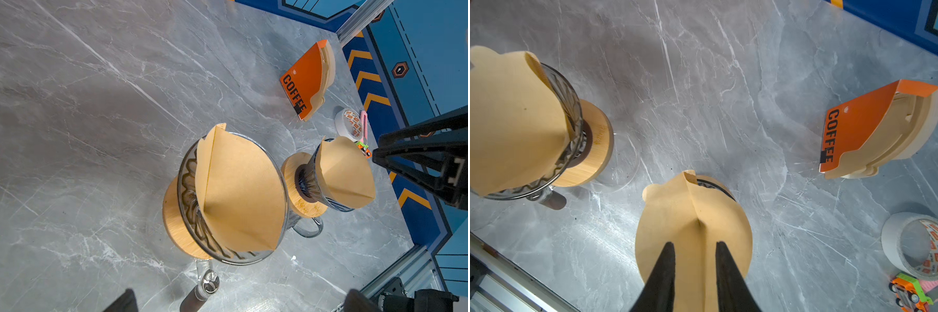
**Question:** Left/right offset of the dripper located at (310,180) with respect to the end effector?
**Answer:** 0.096m to the right

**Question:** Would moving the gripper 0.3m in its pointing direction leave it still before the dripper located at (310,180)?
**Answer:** nope

